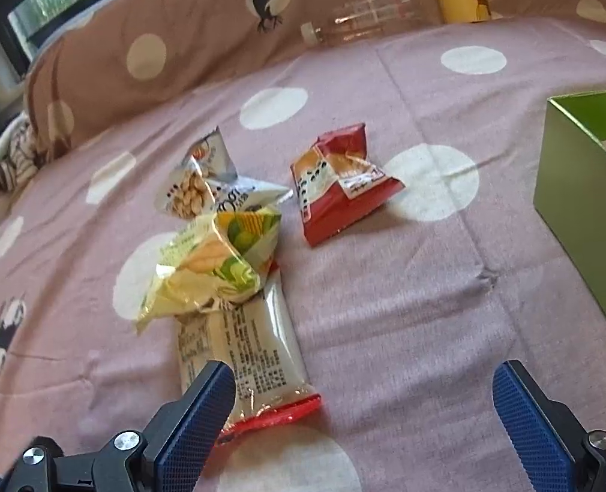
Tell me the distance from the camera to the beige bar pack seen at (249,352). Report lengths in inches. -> around 6.6 in
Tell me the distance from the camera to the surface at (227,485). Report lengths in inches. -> around 5.5 in
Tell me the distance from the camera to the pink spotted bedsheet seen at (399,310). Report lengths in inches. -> around 6.6 in
